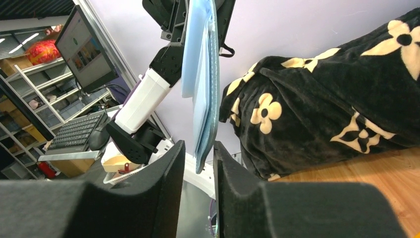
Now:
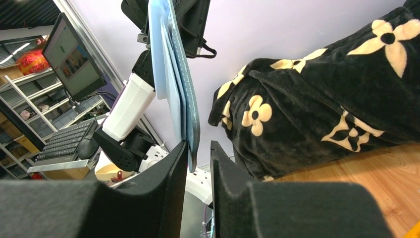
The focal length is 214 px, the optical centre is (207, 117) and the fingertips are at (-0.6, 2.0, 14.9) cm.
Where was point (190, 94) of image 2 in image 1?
[214, 97]
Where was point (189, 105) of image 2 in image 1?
[211, 108]
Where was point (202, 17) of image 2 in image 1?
[226, 17]
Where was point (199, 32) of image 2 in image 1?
[223, 32]
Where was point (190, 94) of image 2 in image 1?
[214, 97]
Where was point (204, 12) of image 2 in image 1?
[229, 12]
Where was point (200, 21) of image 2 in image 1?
[224, 22]
